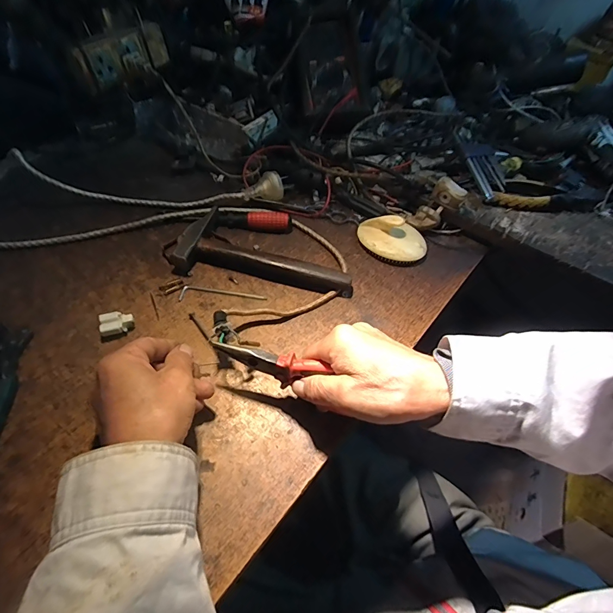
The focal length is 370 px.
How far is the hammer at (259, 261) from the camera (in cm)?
45.0
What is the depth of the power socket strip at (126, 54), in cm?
51.1
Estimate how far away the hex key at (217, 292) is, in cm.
42.9
